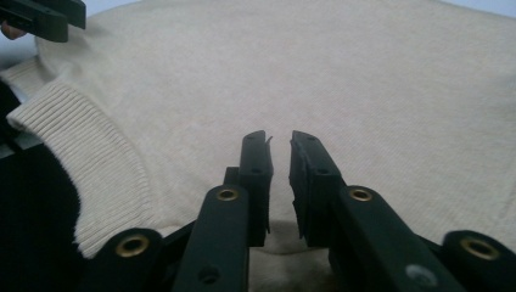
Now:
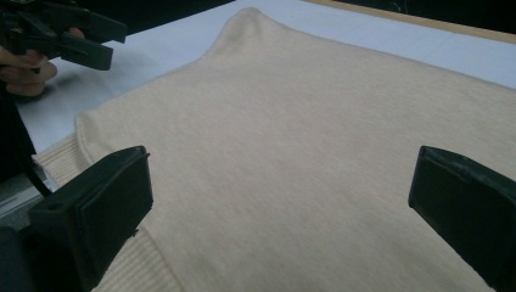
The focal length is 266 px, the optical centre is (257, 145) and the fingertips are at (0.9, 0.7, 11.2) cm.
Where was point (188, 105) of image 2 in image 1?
[142, 25]
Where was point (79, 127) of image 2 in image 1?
[41, 47]
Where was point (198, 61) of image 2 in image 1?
out of view
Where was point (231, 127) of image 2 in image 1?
[182, 40]
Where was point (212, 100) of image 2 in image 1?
[166, 21]
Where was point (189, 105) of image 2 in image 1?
[143, 25]
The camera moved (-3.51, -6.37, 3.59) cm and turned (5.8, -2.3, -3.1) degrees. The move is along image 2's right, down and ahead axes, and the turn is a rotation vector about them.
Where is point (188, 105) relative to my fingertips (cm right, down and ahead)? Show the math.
Same point in image 1: (142, 25)
Lens distortion: small
With the camera's turn undone = (142, 25) rotated by (-5.8, 2.3, 3.1) degrees = (164, 52)
Shift in y = 52 − 105 = -53 px
Pixels from centre = 52 − 145 = -93 px
Depth = (focal length × move down − pixels from centre × move ahead) / shift = (266 × (-6.37) − (-93) × 3.59) / (-53) = (-1694.42 − (-333.87)) / (-53) = -1360.55 / (-53) = 25.7 cm
Right of the camera = (x − centre x) × depth / focal length = (188 − 257) × 25.7 / 266 = -6.7 cm
Down from the camera = (y − centre y) × depth / focal length = (105 − 145) × 25.7 / 266 = -3.9 cm
Offset = (right, down, depth) − fingertips = (-6.7, -3.9, 25.7) − (0.9, 0.7, 11.2) = (-7.6, -4.6, 14.5) cm
Between the fingers? no
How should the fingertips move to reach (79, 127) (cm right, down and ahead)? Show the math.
Same point in image 1: (41, 47)
Lens distortion: small
With the camera's turn undone = (41, 47) rotated by (-5.8, 2.3, 3.1) degrees = (69, 69)
Shift in y = 69 − 127 = -58 px
Pixels from centre = 69 − 145 = -76 px
Depth = (focal length × move down − pixels from centre × move ahead) / shift = (266 × (-6.37) − (-76) × 3.59) / (-58) = (-1694.42 − (-272.84)) / (-58) = -1421.58 / (-58) = 24.5 cm
Right of the camera ≈ -16.6 cm
Down from the camera ≈ -1.7 cm
Offset = (right, down, depth) − fingertips = (-16.6, -1.7, 24.5) − (0.9, 0.7, 11.2) = (-17.5, -2.4, 13.3) cm
Between the fingers? no
